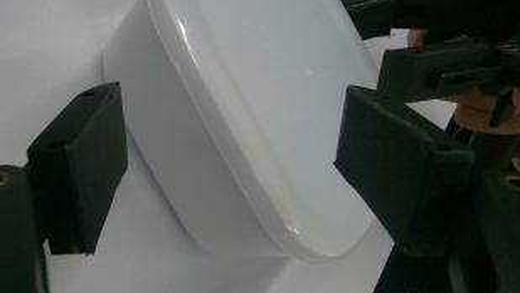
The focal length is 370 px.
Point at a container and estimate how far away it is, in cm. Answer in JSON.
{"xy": [236, 56], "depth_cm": 12.3}
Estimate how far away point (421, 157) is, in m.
0.072
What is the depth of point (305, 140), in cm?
13.1
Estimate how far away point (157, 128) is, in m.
0.142
